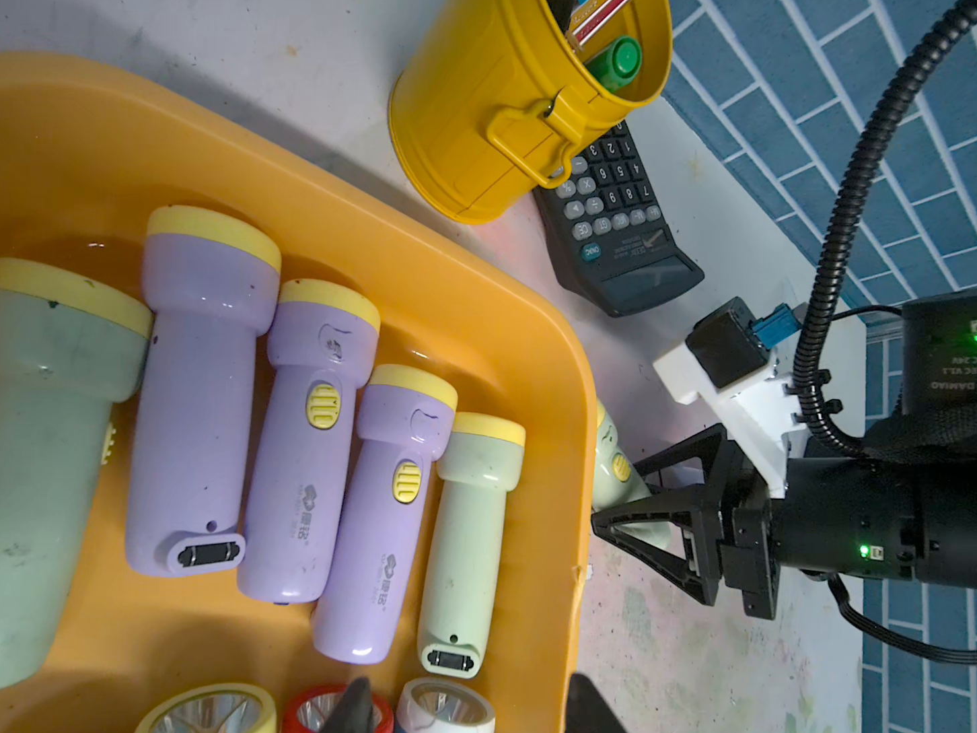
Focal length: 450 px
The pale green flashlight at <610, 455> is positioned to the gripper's right.
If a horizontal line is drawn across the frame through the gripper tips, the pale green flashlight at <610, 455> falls above it.
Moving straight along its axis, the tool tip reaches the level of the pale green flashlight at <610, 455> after 17.8 cm.
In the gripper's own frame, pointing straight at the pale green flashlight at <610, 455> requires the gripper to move down.
